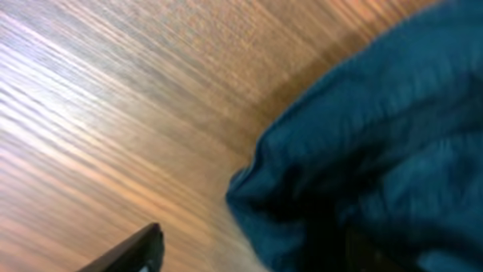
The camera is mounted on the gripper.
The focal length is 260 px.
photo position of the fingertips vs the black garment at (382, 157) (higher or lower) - lower
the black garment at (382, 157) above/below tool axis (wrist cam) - up: 0.4 cm
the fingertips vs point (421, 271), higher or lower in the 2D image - higher
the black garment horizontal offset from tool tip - right: 7.0 cm
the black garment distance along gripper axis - 5.4 cm
